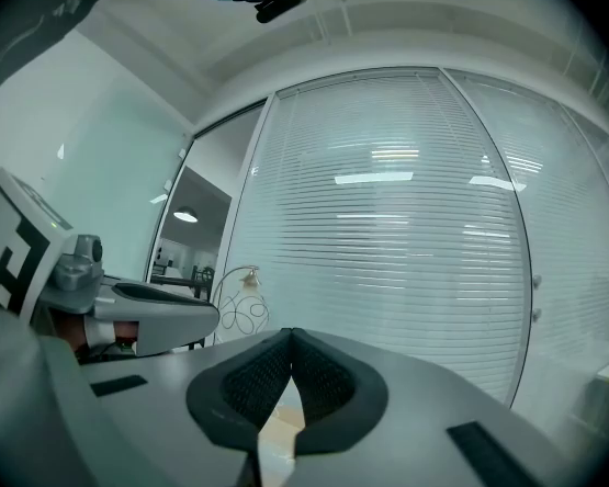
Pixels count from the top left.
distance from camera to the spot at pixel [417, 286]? Depth: 41.6 centimetres.
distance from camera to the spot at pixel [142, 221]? Depth: 93.4 centimetres.
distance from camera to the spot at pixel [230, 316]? Depth: 35.6 centimetres.
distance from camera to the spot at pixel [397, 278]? Depth: 44.2 centimetres.
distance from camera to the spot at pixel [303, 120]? Depth: 77.5 centimetres.
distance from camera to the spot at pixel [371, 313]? Depth: 43.8 centimetres.
